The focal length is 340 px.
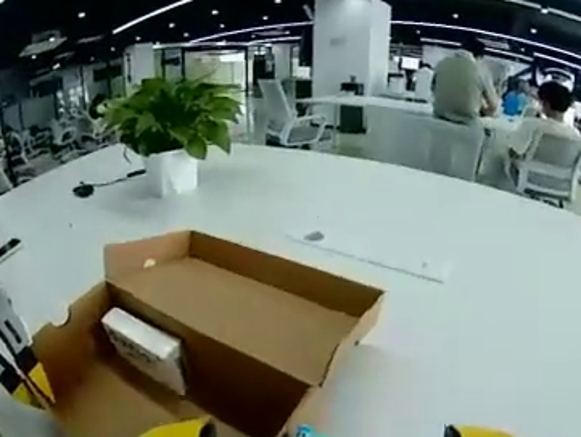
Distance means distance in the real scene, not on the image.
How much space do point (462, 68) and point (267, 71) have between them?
14.495 ft

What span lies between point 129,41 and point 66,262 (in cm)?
632.5

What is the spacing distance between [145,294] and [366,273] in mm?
339

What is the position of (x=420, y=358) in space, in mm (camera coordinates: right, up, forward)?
(157, -165, 361)

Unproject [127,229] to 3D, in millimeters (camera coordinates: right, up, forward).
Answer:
(-373, -13, 721)

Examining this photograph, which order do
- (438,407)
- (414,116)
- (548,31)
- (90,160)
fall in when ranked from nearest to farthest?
(438,407) < (90,160) < (414,116) < (548,31)

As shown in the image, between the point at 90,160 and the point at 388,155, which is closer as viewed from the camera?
the point at 90,160

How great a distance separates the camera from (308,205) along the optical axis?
2.598ft

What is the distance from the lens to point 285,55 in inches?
231.82

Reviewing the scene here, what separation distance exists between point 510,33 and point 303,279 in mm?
6147

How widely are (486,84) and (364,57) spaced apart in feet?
10.097

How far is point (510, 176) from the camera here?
7.303 feet

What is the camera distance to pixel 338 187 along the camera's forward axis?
0.902 meters

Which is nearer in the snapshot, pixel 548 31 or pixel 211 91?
pixel 211 91

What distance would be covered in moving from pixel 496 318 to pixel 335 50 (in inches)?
218.00

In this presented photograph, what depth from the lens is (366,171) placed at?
3.433 ft

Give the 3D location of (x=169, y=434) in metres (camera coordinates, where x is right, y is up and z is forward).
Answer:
(-0.038, -0.063, 0.083)

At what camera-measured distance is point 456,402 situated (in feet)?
0.971

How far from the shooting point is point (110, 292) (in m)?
0.371

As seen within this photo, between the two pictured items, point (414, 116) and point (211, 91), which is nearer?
point (211, 91)

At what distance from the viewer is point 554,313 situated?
0.409 meters

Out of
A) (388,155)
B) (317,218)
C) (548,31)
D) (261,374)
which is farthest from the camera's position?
(548,31)

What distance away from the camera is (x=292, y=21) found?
5.706 metres
